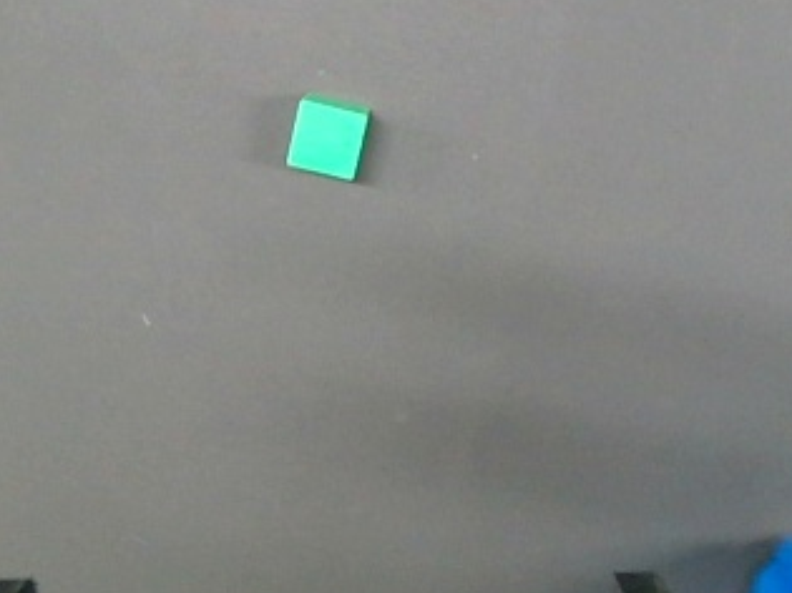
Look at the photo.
Width of the green cube greater than 2 cm? Answer: Yes
Work out how far the green cube is from the camera's viewpoint. Use cm. No need to be exact. Leave out the unit. Answer: 51
